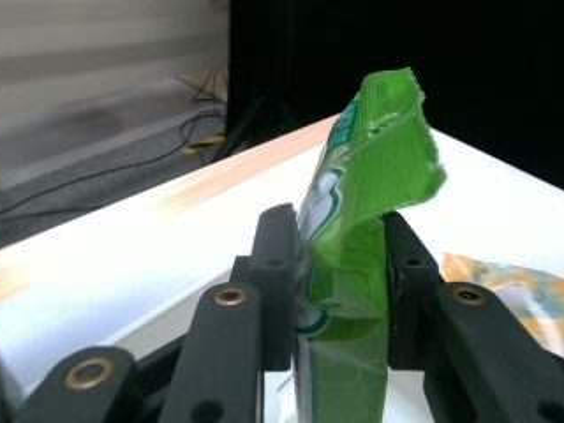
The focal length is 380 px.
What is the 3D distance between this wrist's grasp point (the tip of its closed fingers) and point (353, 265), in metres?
0.037

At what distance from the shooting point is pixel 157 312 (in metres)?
0.213

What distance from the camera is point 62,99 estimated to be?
4.402ft

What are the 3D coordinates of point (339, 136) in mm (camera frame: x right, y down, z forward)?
(14, -18, 92)

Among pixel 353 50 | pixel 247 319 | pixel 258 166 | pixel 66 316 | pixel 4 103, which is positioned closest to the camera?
pixel 247 319

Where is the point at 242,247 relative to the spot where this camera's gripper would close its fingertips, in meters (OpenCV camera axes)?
(-0.045, 0.022, 0.201)

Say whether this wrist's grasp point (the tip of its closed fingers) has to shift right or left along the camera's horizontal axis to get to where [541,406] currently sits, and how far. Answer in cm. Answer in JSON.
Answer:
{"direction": "right", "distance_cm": 2.1}

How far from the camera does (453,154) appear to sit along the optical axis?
50.8 centimetres

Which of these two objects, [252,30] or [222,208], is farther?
[252,30]

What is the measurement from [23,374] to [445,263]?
0.265 meters

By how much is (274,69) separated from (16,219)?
999 mm

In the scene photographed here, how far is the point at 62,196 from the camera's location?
1308 millimetres

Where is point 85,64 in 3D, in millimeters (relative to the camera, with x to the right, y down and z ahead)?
(-684, -512, 1340)

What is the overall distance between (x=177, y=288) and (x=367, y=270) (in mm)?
221

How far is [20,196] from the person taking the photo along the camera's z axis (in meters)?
1.273

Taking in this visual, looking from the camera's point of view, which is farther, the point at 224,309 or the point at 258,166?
the point at 258,166

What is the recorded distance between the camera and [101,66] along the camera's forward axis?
1.389m

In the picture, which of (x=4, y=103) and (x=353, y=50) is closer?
(x=4, y=103)

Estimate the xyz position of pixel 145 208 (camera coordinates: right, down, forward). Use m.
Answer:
(-0.126, -0.002, 0.356)

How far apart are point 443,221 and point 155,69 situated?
1.503m

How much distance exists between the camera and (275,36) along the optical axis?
136.4cm

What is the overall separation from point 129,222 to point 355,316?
11.69 inches

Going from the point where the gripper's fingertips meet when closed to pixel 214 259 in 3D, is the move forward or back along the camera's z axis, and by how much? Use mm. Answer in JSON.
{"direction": "forward", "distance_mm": 187}

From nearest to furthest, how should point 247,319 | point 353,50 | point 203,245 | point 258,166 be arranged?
point 247,319 < point 203,245 < point 258,166 < point 353,50

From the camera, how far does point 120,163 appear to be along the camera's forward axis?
4.967ft

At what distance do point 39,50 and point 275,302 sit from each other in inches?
56.95

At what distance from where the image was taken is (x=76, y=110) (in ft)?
5.791
